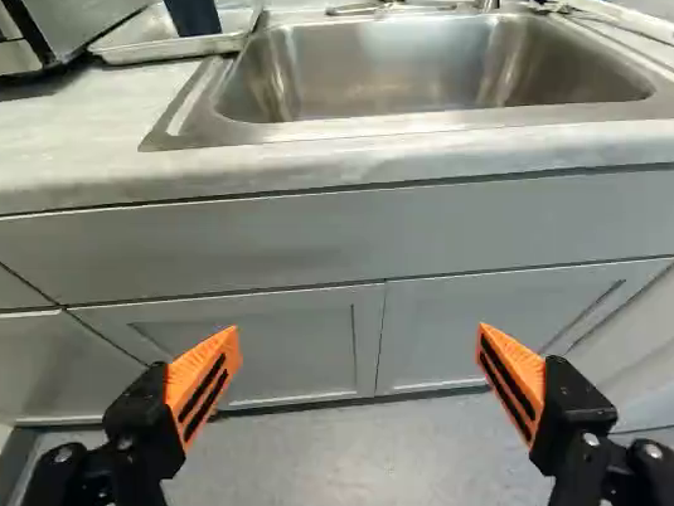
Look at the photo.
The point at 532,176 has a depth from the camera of 30.8cm.
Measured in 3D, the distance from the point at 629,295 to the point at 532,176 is 43.6cm.
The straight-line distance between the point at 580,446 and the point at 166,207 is 35.5cm.
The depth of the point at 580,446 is 9.4cm.
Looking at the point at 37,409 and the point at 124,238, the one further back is the point at 37,409.
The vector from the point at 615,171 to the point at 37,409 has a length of 130.1cm.
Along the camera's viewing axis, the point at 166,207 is 31.6cm out.
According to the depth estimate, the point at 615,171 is 30.6cm from the camera.
